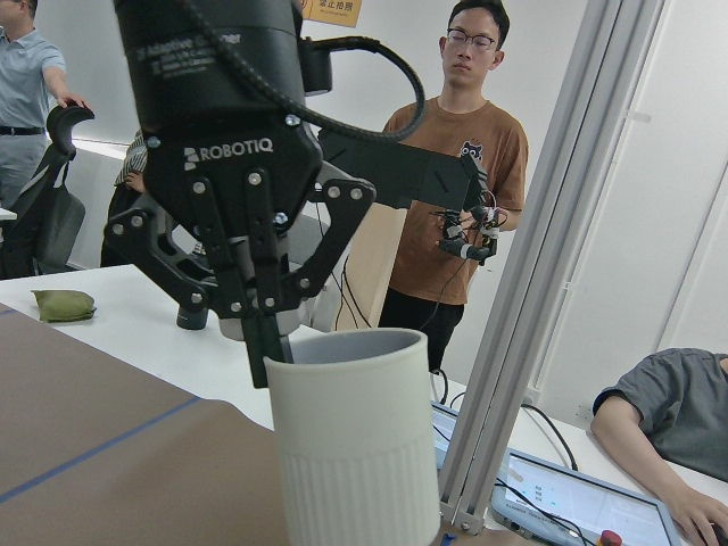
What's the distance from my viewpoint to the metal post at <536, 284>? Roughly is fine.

~56 cm

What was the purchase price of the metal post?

The price of the metal post cannot be determined from the photograph.

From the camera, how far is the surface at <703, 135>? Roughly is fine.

~211 cm

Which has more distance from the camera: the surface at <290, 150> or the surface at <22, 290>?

the surface at <22, 290>

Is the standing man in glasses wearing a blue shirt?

No, his shirt is brown.

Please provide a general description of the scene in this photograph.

A black robotic gripper is positioned at the rim of a pale, ribbed, cup-like container in an indoor workspace. Behind it are a white table, an upright metal post and several people, including a standing man in a brown T-shirt. Tablet-like screens and cables are visible towards the lower right.

